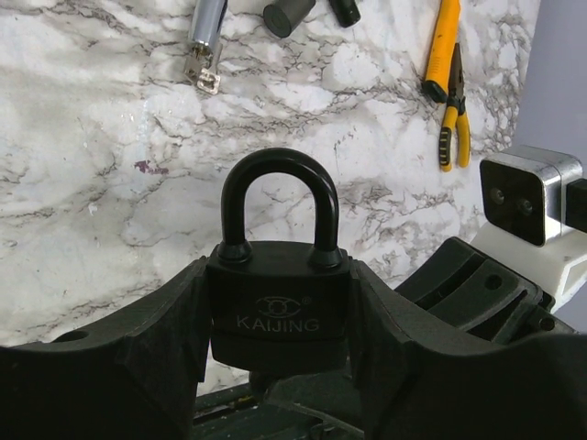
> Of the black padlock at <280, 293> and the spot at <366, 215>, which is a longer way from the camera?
The spot at <366, 215>.
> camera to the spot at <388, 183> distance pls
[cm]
43.9cm.
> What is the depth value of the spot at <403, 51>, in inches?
16.2in.
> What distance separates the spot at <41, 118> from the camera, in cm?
23.0cm.
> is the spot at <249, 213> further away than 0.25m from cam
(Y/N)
Y.
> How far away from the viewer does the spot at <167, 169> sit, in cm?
28.3cm.
